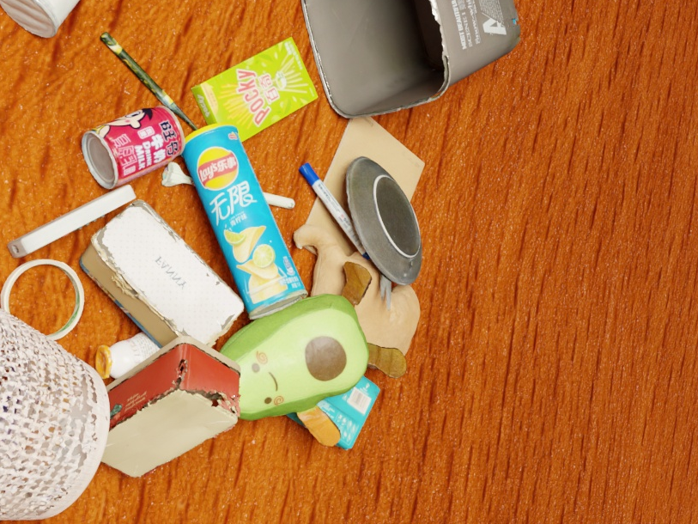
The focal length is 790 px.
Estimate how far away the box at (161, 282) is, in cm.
83.3
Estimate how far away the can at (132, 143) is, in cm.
85.0
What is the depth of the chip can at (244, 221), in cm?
86.8
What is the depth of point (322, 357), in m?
0.866
